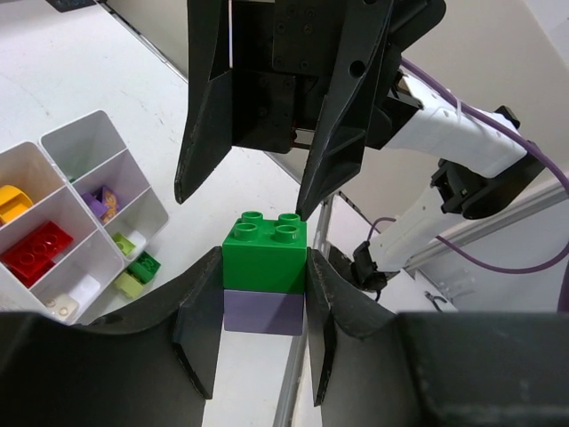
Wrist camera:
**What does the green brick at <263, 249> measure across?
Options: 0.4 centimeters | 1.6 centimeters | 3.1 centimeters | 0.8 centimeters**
3.1 centimeters

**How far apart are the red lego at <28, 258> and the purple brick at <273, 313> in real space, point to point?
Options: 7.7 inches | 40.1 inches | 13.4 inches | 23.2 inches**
13.4 inches

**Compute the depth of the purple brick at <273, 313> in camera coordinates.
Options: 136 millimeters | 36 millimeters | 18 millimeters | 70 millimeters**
136 millimeters

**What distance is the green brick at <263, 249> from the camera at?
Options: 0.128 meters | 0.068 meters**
0.128 meters

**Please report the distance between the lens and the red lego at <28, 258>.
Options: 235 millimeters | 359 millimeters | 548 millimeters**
359 millimeters

